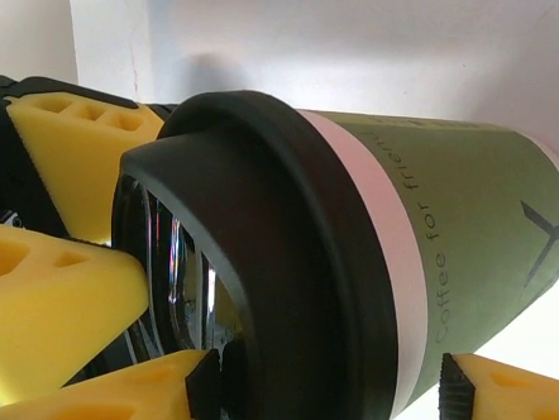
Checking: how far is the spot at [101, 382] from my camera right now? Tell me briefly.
The spot at [101, 382] appears at a camera distance of 79mm.
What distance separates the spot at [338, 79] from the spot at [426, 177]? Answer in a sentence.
The real-world distance between the spot at [338, 79] and the spot at [426, 177] is approximately 150mm.
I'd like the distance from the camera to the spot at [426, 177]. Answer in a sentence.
Along the camera's viewing axis, the spot at [426, 177] is 100mm out.
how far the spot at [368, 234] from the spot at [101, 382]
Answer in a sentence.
The straight-line distance between the spot at [368, 234] and the spot at [101, 382] is 48mm.
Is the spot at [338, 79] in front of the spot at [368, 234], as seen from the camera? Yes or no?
No
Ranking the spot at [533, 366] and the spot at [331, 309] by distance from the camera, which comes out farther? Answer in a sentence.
Out of the spot at [533, 366] and the spot at [331, 309], the one further from the camera is the spot at [533, 366].
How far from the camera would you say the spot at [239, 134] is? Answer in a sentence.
The z-distance from the camera to the spot at [239, 134] is 95mm.
